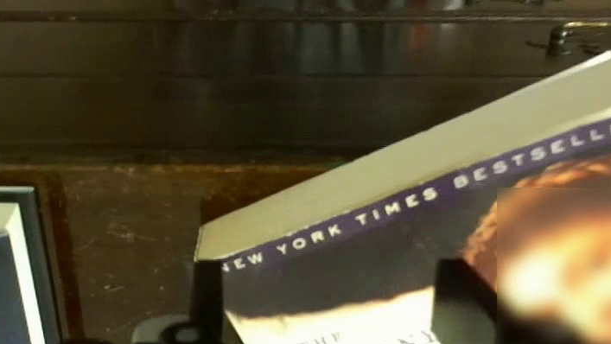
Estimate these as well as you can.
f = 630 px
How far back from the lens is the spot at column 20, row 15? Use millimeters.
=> 483 mm.
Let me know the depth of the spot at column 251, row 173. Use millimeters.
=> 204 mm.
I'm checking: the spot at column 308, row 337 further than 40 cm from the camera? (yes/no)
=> No.
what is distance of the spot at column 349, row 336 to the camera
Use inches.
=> 7.9 in.
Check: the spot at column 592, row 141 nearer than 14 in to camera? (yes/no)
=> Yes.
